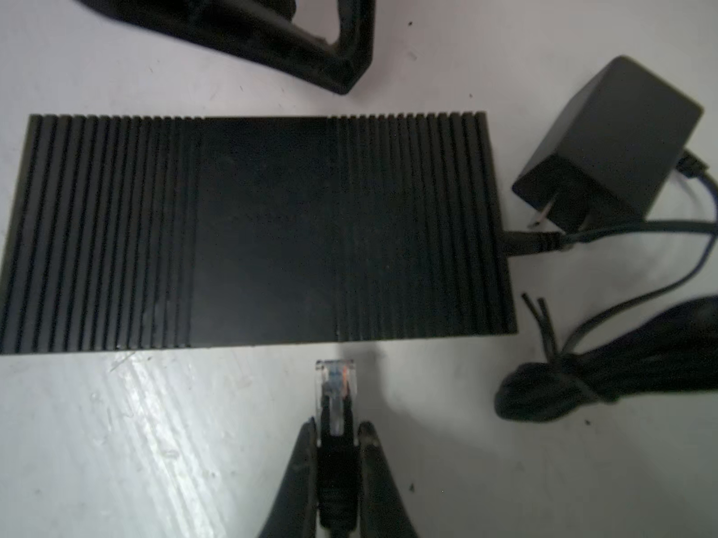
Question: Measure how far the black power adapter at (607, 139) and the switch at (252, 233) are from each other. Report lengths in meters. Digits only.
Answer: 0.122

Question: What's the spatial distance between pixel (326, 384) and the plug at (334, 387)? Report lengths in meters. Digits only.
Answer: 0.003

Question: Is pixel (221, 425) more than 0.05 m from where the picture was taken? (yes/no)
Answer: Yes.

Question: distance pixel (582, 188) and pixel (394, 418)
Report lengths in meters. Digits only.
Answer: 0.094

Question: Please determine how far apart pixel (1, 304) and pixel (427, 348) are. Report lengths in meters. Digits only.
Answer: 0.146

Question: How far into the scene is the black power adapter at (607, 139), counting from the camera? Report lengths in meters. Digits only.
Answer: 0.104

